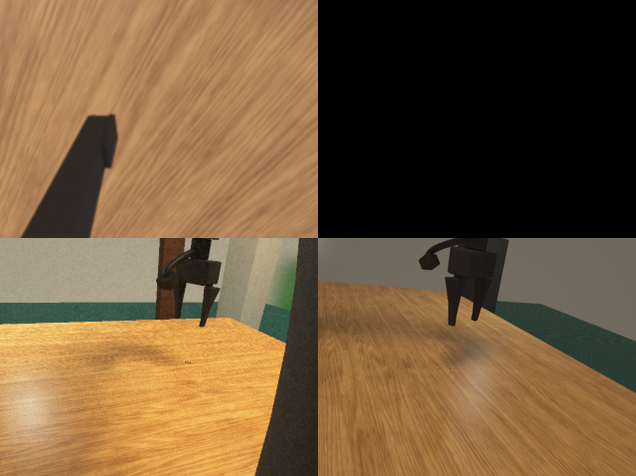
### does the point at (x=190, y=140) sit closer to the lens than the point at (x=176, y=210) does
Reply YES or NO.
YES.

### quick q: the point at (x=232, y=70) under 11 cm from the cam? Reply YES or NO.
NO.

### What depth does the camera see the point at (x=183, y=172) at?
33.9 cm.

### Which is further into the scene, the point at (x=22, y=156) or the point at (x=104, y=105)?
The point at (x=22, y=156).

